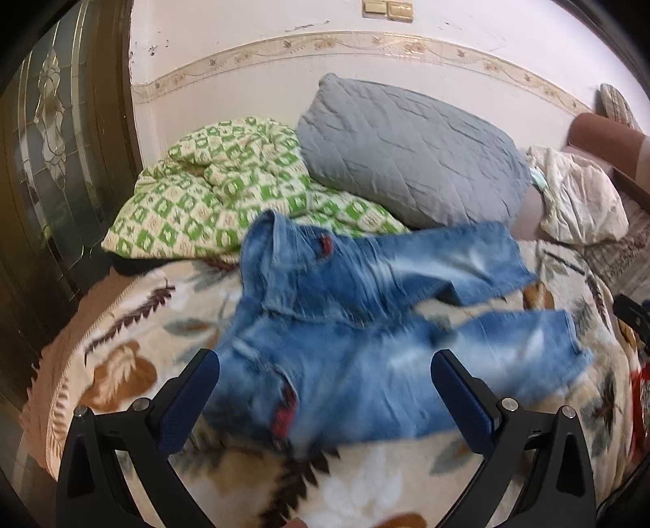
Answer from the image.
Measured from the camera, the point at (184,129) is 78.4 cm away.
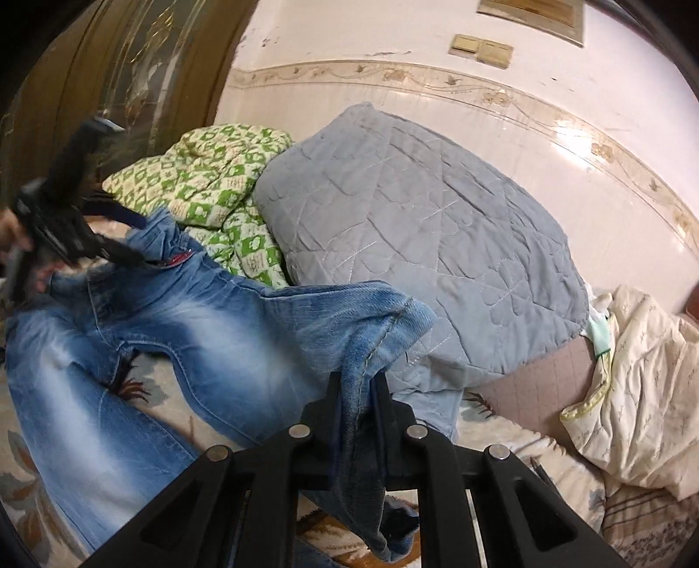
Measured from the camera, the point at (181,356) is 24.4 cm away.
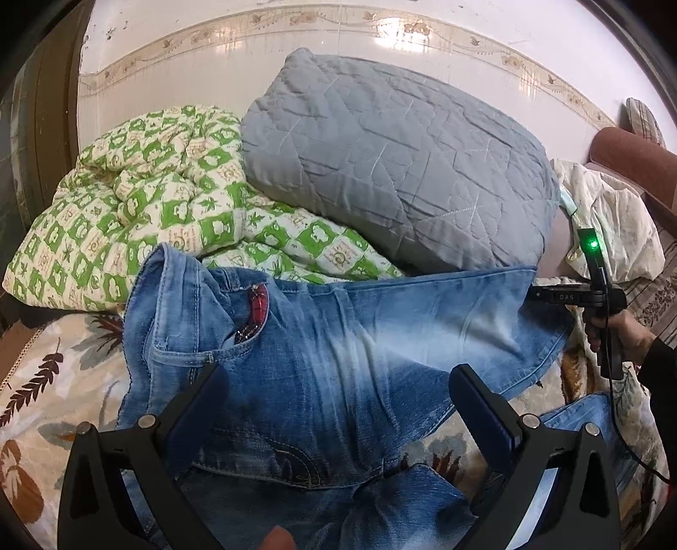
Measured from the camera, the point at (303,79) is 34.6 cm away.
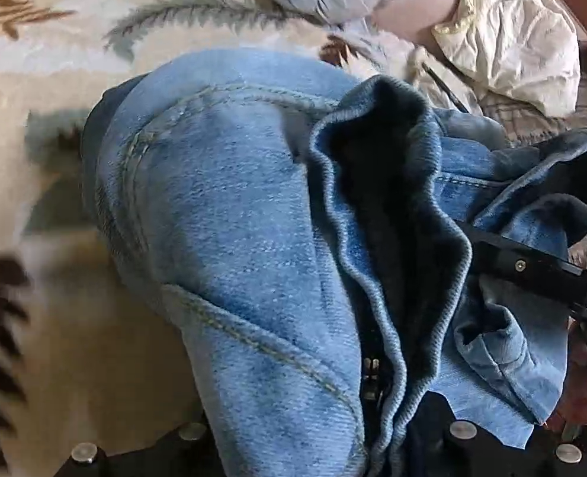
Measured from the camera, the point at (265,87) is 10.2 cm away.
